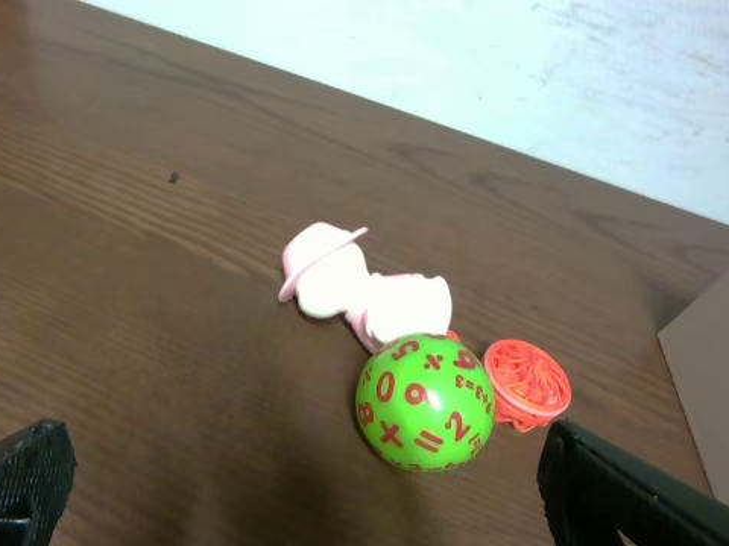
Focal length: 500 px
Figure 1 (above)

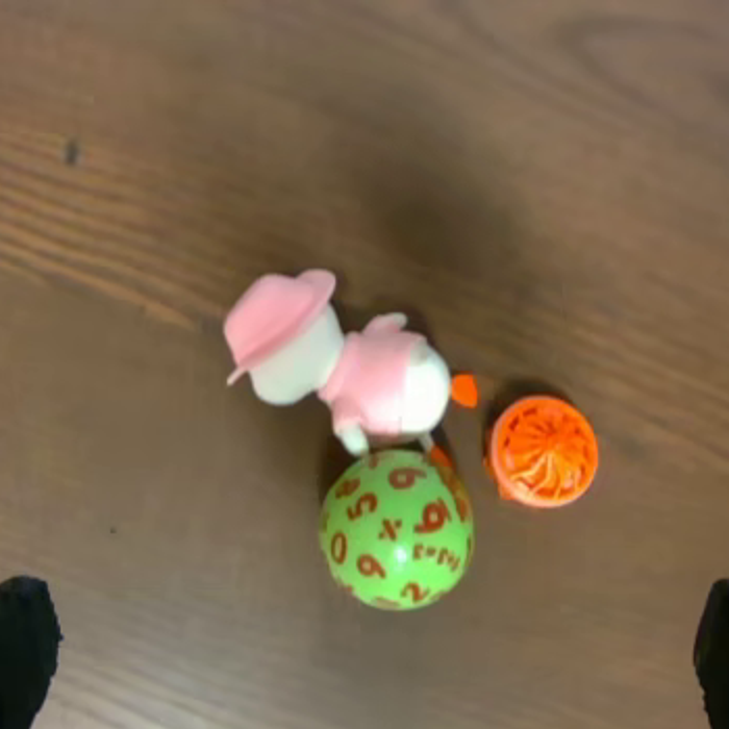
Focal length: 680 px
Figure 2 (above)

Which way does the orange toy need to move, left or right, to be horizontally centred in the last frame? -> left
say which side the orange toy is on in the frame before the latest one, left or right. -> right
